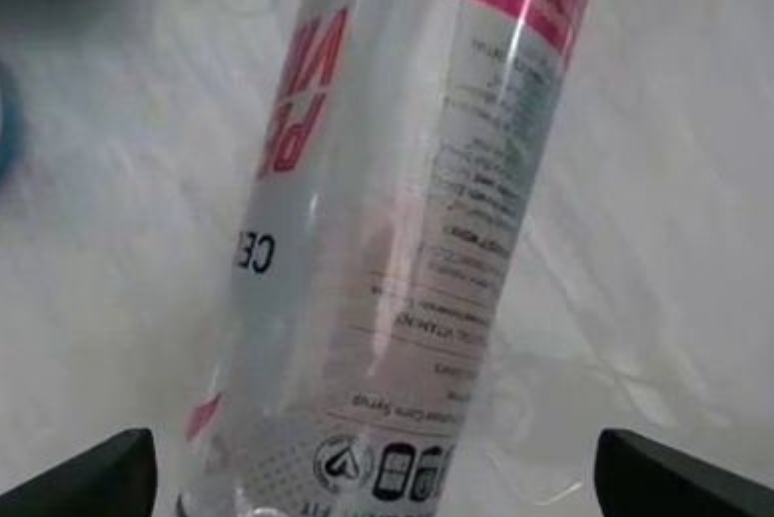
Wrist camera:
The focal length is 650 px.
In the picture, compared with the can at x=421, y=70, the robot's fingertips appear lower.
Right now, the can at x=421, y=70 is 3 in from the gripper tips.
